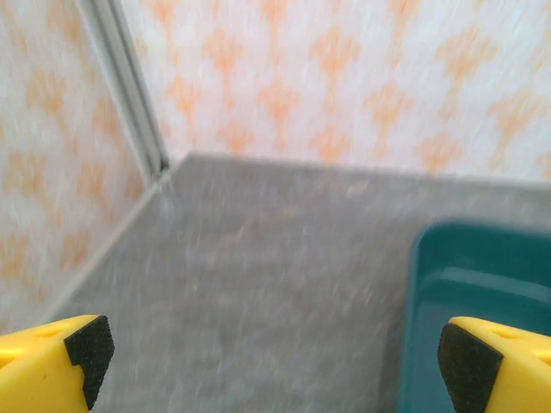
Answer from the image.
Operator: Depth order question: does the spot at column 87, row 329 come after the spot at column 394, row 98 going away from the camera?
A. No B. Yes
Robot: A.
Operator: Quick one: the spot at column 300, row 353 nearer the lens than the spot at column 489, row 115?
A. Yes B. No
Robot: A.
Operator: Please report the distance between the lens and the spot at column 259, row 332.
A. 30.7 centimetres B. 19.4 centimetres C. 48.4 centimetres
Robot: A.
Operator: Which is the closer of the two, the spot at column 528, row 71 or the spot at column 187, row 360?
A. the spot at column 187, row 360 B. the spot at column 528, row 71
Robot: A.
